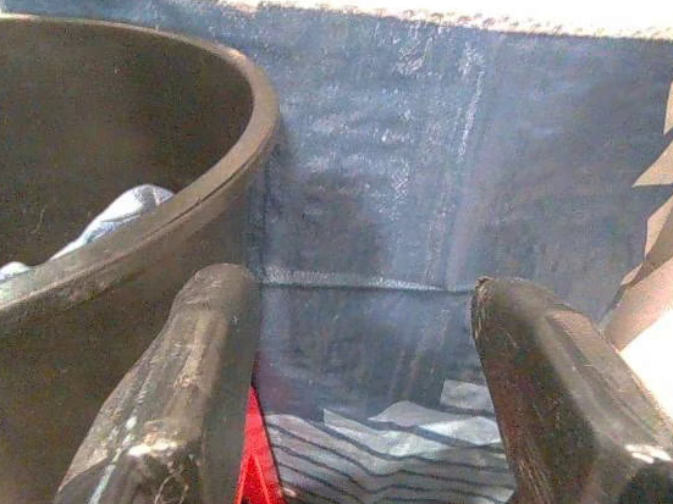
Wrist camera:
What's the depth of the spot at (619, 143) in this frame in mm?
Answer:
Roughly 390 mm.
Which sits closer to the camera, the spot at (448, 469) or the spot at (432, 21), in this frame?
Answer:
It looks like the spot at (432, 21) is nearer.
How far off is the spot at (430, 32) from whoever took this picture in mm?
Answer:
Somewhere near 314 mm.
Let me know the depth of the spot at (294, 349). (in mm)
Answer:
The depth is 473 mm.
